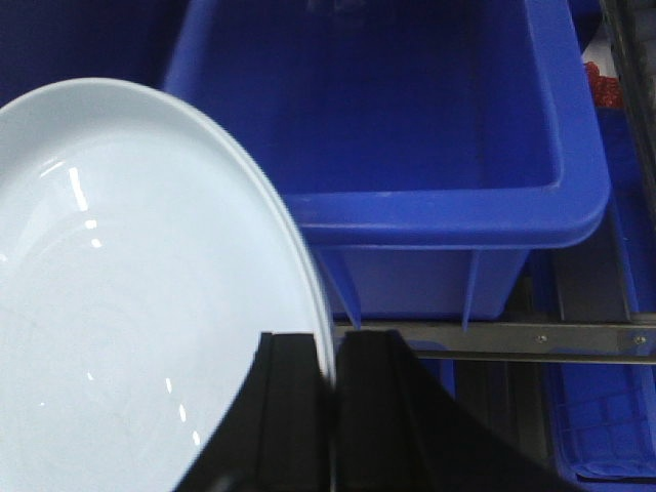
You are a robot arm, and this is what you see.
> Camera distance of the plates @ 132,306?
Roughly 150 millimeters from the viewpoint.
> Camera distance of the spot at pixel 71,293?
Roughly 158 millimeters from the viewpoint.
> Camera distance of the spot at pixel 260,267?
Roughly 134 millimeters from the viewpoint.
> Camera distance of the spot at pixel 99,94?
Roughly 144 millimeters from the viewpoint.
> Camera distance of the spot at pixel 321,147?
Roughly 432 millimeters from the viewpoint.
